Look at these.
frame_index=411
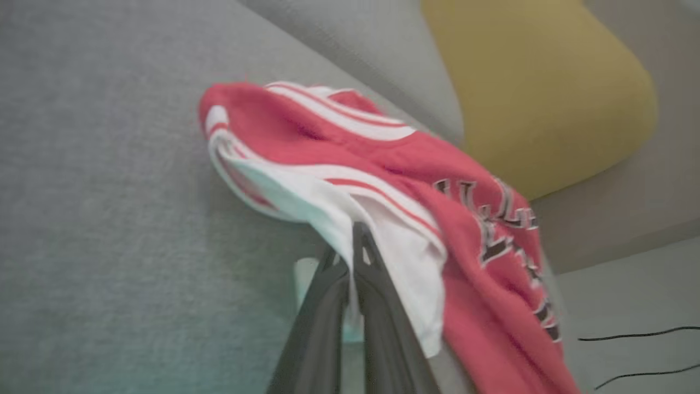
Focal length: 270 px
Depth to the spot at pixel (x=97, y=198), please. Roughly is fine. 79 mm
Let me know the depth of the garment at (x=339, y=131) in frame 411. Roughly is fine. 143 mm
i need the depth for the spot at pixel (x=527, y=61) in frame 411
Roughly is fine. 605 mm
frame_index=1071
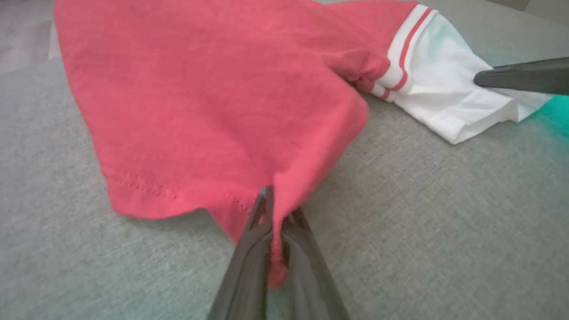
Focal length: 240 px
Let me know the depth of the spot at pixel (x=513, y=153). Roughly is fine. 138 mm
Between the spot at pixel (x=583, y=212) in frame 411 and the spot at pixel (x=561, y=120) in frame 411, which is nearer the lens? The spot at pixel (x=561, y=120) in frame 411
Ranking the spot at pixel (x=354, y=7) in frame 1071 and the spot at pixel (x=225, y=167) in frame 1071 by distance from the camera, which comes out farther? The spot at pixel (x=354, y=7) in frame 1071
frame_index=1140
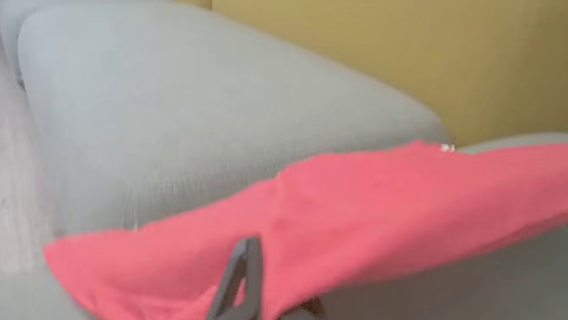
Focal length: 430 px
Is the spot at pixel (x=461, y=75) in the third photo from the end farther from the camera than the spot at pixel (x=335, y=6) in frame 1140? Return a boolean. False
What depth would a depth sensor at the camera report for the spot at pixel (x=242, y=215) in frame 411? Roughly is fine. 109 mm
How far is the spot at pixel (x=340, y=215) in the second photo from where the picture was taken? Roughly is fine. 103 mm
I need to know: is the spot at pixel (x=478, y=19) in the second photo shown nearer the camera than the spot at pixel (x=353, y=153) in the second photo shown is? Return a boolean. False
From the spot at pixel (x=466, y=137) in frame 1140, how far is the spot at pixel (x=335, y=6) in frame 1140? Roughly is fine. 424 mm
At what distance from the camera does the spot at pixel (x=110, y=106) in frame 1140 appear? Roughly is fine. 602 mm
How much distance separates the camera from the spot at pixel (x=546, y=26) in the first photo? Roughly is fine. 598 mm
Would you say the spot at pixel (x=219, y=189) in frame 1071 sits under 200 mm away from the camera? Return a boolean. True
